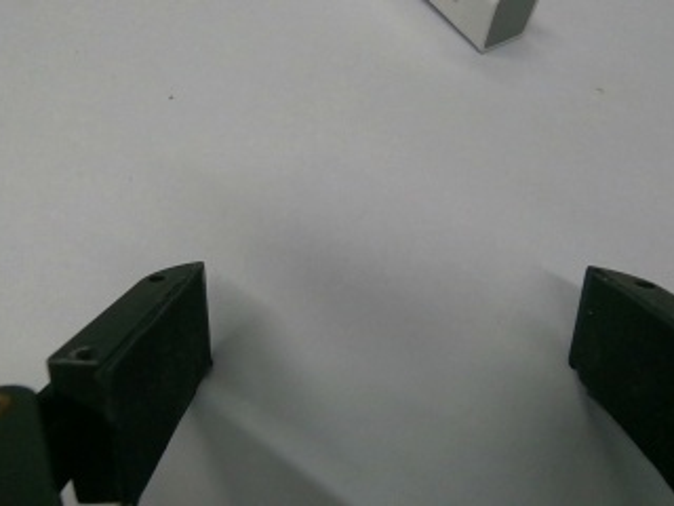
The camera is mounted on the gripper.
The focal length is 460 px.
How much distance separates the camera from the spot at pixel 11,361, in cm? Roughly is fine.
10 centimeters
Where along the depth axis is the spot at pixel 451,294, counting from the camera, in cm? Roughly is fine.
11 centimeters
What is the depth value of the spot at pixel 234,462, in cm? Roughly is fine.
9 centimeters
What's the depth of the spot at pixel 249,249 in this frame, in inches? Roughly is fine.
5 inches
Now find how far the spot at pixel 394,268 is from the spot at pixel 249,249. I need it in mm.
37 millimeters
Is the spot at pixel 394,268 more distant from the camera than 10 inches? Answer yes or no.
No
